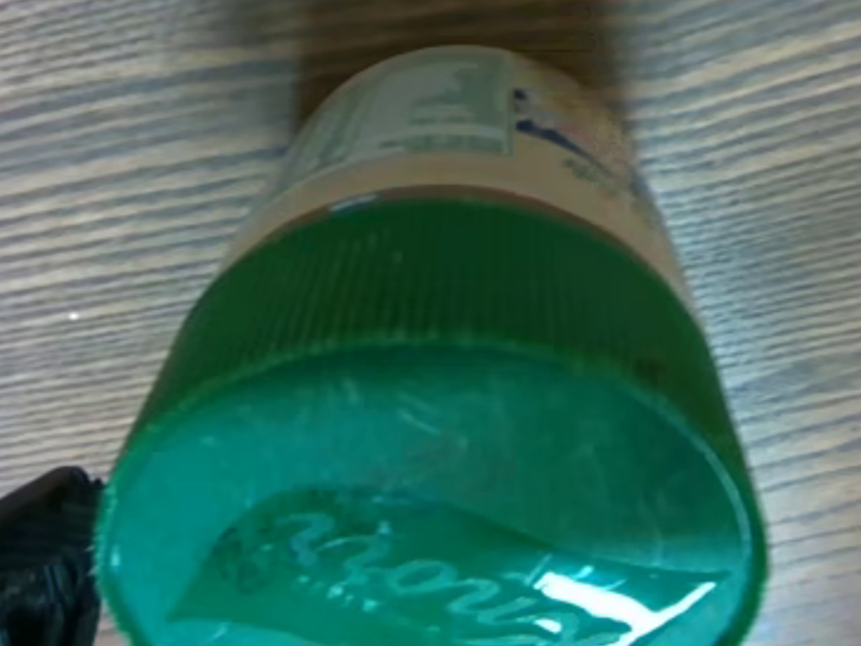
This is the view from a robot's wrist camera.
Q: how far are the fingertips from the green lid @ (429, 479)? 0.033 m
